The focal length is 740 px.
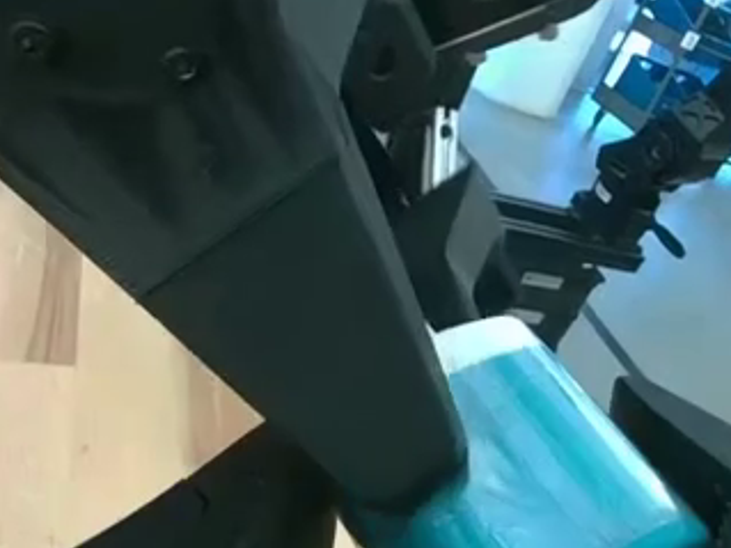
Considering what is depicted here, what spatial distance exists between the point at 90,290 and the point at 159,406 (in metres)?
0.09

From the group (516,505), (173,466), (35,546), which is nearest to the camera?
(516,505)

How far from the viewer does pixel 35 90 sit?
92mm

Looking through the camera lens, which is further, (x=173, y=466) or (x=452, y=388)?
(x=173, y=466)

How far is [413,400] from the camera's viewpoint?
7.5cm

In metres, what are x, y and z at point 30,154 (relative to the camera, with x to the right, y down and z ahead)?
(-0.040, -0.014, 0.093)

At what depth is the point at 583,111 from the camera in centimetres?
420.0

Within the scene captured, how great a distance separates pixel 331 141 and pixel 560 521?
47mm

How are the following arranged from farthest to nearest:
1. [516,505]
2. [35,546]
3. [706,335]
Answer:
[706,335] > [35,546] > [516,505]

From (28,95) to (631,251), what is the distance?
693 millimetres

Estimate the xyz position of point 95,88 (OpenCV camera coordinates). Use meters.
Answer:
(-0.032, -0.022, 0.090)

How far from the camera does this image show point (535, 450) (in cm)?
7.5

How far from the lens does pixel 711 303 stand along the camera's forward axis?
304.4 centimetres

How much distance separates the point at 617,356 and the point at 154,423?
2.25 meters

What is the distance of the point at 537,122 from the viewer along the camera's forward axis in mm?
4095

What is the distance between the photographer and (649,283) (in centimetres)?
299.0

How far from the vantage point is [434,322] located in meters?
0.13

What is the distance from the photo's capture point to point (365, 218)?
0.265 feet

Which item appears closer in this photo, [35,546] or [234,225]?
[234,225]

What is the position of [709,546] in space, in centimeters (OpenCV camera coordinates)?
(3.5, 2.8, 7.3)

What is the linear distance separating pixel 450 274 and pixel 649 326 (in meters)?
2.72

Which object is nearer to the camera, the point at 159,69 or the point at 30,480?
the point at 159,69
